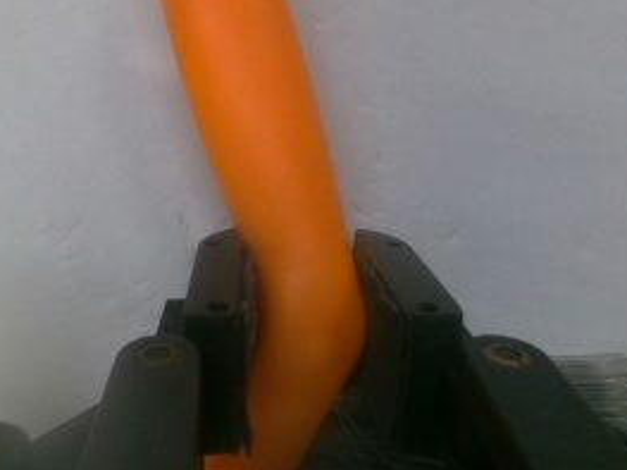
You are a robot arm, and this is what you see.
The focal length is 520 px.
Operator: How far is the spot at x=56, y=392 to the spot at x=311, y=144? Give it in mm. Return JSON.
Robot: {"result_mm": 76}
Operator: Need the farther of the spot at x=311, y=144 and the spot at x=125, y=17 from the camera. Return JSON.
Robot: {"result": "spot at x=125, y=17"}
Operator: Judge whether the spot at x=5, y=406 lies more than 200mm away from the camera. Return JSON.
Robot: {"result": false}
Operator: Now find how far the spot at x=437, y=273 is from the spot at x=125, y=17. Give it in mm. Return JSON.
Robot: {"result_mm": 93}
